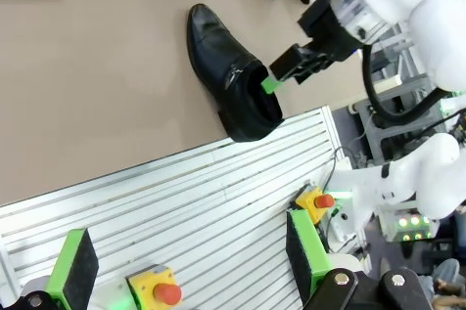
Find the true width of the shoe located at column 227, row 69.
Options: 0.210 metres | 0.102 metres
Answer:
0.102 metres
